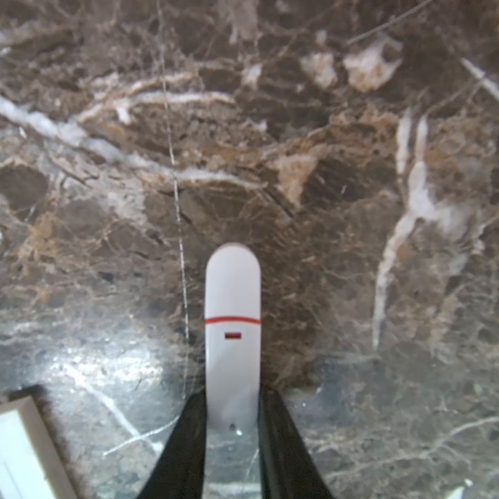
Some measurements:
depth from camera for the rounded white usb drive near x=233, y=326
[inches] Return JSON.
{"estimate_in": 3.4}
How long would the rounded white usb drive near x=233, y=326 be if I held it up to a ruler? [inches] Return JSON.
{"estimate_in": 2.3}
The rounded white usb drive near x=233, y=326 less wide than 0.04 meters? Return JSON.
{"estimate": true}
